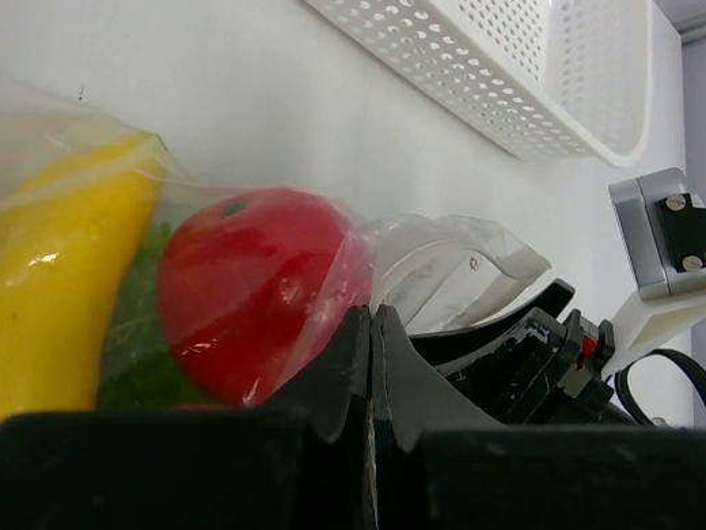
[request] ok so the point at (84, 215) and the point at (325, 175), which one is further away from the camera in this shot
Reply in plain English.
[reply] Given the point at (84, 215) and the point at (325, 175), the farther one from the lens is the point at (325, 175).
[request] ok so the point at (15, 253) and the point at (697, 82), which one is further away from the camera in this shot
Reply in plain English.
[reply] Given the point at (15, 253) and the point at (697, 82), the farther one from the lens is the point at (697, 82).
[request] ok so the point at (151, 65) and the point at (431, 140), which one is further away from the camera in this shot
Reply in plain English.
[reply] Given the point at (151, 65) and the point at (431, 140), the farther one from the lens is the point at (431, 140).
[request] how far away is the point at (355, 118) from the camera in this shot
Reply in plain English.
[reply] The distance between the lens and the point at (355, 118) is 327 millimeters.
